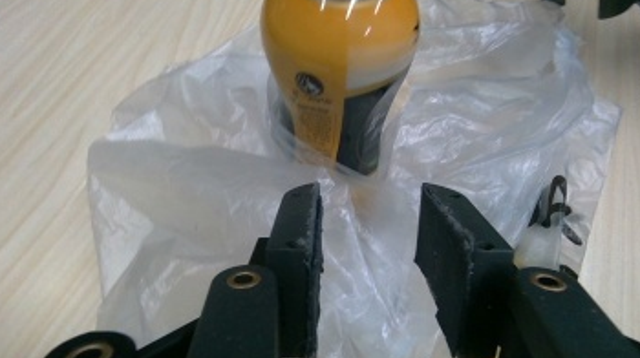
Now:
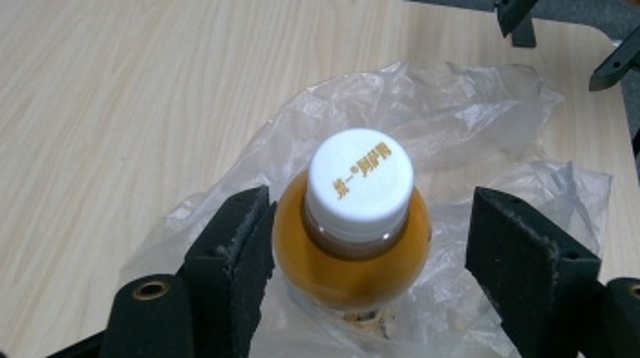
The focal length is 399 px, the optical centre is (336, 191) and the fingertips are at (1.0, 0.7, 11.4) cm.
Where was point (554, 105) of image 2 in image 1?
[575, 47]
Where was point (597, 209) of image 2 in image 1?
[602, 136]
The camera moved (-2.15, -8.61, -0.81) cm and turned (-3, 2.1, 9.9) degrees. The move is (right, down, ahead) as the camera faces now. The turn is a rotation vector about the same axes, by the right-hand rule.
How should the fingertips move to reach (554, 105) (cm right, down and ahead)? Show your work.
Same point in image 1: (575, 47)
Lens distortion: small
Without the rotation = (575, 47) rotated by (3, -2.1, -9.9) degrees = (531, -12)
Disparity in y = -12 - 105 = -117 px
Pixels from centre = -12 - 191 = -203 px
Depth = (focal length * move down - pixels from centre * move ahead) / disparity = (399 * (-8.61) - (-203) * (-0.81)) / (-117) = (-3435.39 - 164.43) / (-117) = -3599.82 / (-117) = 30.8 cm
Right of the camera ~ 17.0 cm
Down from the camera ~ -6.8 cm
Offset = (right, down, depth) - fingertips = (17.0, -6.8, 30.8) - (1.0, 0.7, 11.4) = (16.0, -7.5, 19.4) cm
Would the fingertips close on that exact spot? no
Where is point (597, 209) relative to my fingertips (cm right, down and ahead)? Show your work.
Same point in image 1: (602, 136)
Lens distortion: small
Without the rotation = (602, 136) rotated by (3, -2.1, -9.9) degrees = (569, 73)
Disparity in y = 73 - 209 = -136 px
Pixels from centre = 73 - 191 = -118 px
Depth = (focal length * move down - pixels from centre * move ahead) / disparity = (399 * (-8.61) - (-118) * (-0.81)) / (-136) = (-3435.39 - 95.58) / (-136) = -3530.97 / (-136) = 26.0 cm
Right of the camera ~ 17.2 cm
Down from the camera ~ 1.1 cm
Offset = (right, down, depth) - fingertips = (17.2, 1.1, 26.0) - (1.0, 0.7, 11.4) = (16.2, 0.4, 14.6) cm
Would the fingertips close on that exact spot? no
